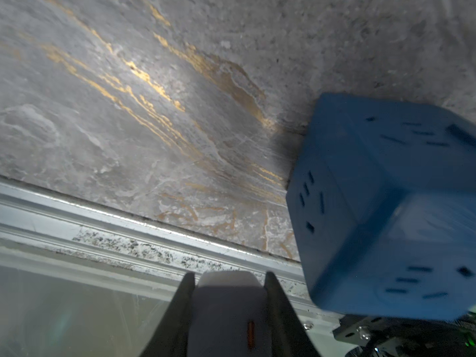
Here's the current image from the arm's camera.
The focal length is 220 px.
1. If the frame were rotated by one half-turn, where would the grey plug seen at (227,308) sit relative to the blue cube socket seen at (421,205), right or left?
right
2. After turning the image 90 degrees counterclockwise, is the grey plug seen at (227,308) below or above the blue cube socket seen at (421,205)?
below
